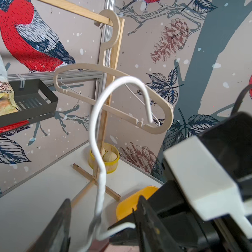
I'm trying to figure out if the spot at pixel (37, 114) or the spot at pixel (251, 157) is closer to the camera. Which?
The spot at pixel (251, 157)
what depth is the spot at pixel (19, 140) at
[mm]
530 mm
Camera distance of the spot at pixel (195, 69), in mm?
617 mm
